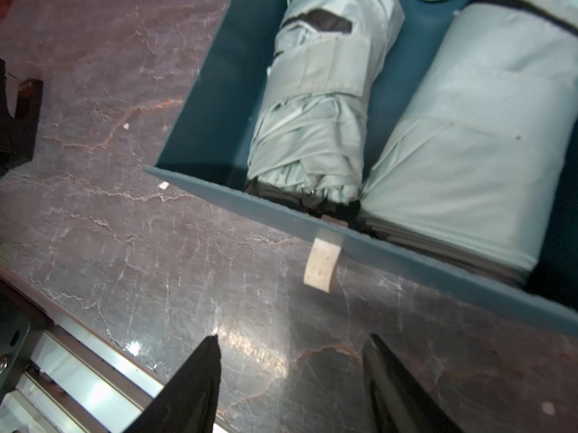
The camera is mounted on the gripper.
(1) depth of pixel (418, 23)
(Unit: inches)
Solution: That's 7 in.
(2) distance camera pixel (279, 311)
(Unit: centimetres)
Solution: Estimated at 15 cm.
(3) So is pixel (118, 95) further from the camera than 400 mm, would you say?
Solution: No.
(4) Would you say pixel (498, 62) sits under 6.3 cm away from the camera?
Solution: No.
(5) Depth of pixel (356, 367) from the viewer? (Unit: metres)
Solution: Roughly 0.13 m.
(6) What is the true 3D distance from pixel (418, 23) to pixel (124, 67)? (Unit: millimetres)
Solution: Roughly 271 mm in a straight line.
